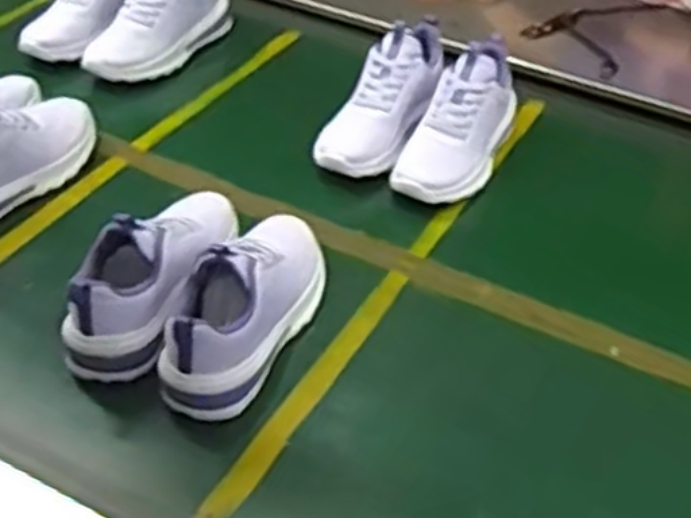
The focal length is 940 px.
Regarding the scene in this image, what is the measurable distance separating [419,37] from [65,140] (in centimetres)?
40.0

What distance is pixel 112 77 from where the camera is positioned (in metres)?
1.121

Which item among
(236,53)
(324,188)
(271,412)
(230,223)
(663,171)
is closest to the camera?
(271,412)

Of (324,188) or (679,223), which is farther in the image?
(679,223)

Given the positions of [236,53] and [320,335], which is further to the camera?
[236,53]

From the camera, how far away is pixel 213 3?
119.7cm

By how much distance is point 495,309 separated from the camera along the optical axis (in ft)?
2.841

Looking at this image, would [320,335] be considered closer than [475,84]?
Yes

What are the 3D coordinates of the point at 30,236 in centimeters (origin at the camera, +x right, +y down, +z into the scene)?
(-30.3, -2.1, 92.7)

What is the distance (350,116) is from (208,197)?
0.200 metres

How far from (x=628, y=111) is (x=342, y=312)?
1.722 ft

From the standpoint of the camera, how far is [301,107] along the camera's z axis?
1.241 meters

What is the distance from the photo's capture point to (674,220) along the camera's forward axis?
1.389 metres

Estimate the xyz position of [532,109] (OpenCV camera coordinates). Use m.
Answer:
(0.224, -0.178, 1.113)

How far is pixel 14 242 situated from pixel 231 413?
0.311 metres

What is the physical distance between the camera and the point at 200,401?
74.3 cm

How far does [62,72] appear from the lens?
1166 mm

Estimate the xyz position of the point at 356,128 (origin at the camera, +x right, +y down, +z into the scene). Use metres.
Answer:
(0.013, -0.140, 1.010)

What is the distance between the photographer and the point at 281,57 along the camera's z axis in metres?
1.228

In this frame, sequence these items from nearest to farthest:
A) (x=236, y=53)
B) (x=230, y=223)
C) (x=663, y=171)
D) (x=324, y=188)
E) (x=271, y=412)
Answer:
(x=271, y=412)
(x=230, y=223)
(x=324, y=188)
(x=236, y=53)
(x=663, y=171)

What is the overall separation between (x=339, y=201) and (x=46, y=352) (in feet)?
1.128

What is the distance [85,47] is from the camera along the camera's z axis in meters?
1.131

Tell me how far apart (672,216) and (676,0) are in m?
0.326
